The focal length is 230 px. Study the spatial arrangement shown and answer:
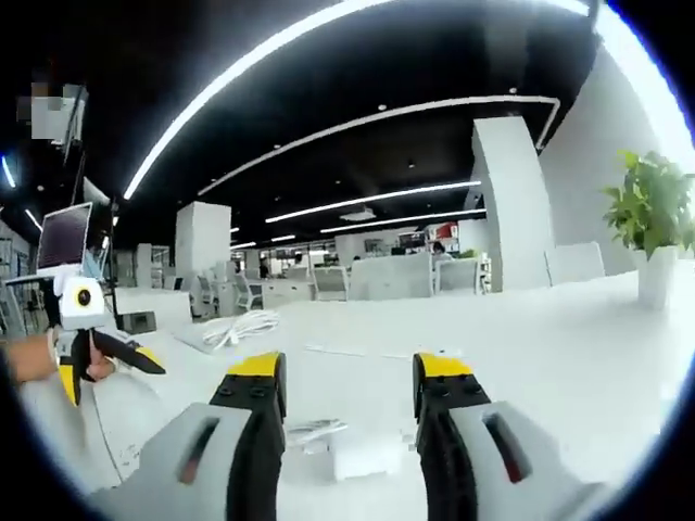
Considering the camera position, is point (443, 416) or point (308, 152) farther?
point (308, 152)

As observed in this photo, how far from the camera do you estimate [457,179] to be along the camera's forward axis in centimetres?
423.5

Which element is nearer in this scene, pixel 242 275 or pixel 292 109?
pixel 292 109

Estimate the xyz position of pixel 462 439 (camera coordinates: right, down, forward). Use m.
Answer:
(0.030, 0.049, 0.041)

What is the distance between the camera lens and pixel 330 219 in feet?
15.696

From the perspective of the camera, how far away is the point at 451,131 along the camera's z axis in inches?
105.24

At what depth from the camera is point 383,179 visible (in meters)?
4.344

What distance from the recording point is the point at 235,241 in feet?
18.070

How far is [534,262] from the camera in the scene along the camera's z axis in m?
1.900

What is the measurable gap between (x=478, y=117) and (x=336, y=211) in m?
3.294

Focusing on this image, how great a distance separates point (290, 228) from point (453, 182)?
372.6 centimetres

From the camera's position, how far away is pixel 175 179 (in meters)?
3.231

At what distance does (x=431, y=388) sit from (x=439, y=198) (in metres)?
5.289

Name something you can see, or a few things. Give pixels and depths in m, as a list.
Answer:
- strip (337, 351): 0.403 m
- charger (364, 454): 0.134 m

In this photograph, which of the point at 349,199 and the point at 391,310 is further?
the point at 349,199

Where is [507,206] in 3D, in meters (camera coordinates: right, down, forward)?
(1.728, -0.556, 2.036)

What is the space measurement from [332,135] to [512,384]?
10.781ft

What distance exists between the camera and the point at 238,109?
2041 millimetres
